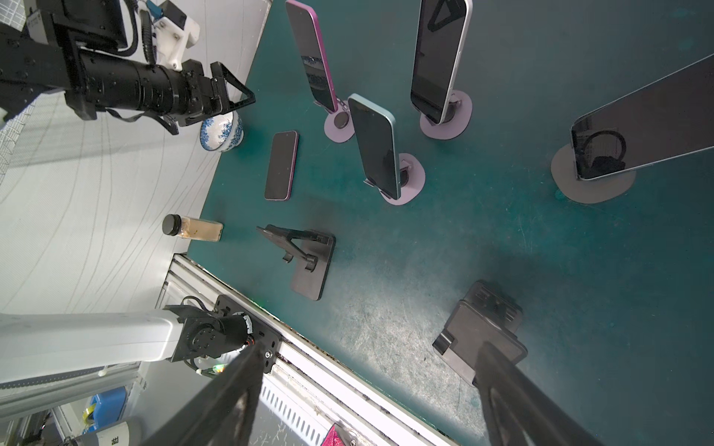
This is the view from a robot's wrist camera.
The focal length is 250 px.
- deeper object, the spot at (264, 317) vs the spot at (615, 23): the spot at (264, 317)
- camera-to-spot at (461, 229) distance: 38 cm
- the spot at (354, 272) observed depth: 44 cm
- distance from the spot at (609, 397) to the spot at (615, 23): 45 cm
- the spot at (381, 390) distance from viewpoint: 39 cm
